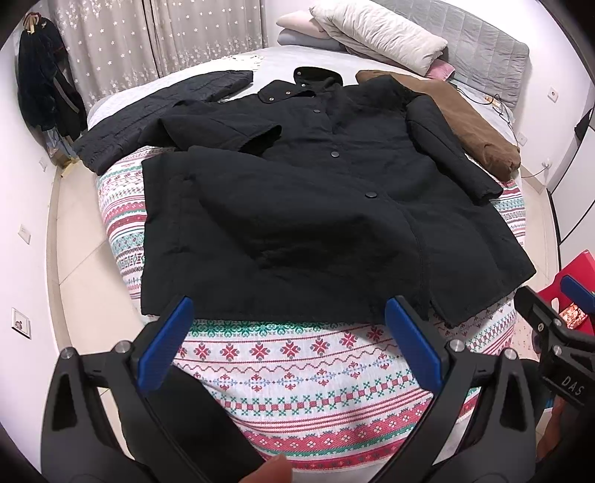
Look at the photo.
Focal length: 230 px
Compare the spot at pixel 219,216 with the spot at pixel 228,87: which one is closer to the camera? The spot at pixel 219,216
How far apart, point to point, are the spot at pixel 411,160 and the spot at pixel 228,87? Roughly is fine. Write numbers in words. Fifty-eight centimetres
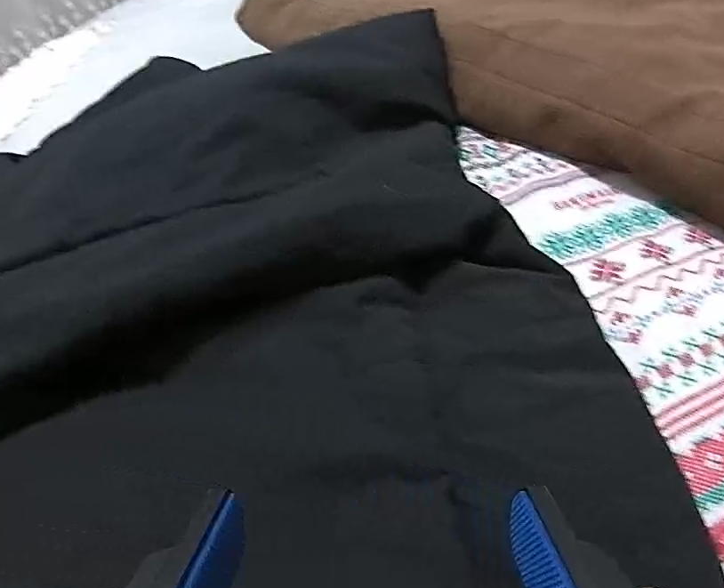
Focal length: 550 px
Compare the spot at pixel 390,238 with the spot at pixel 334,141: which one is closer to the camera? The spot at pixel 390,238
How far apart, point to point, are the spot at pixel 96,45 and the spot at pixel 52,106? Roughly is fine. Write numbers in words. Thirty-four centimetres
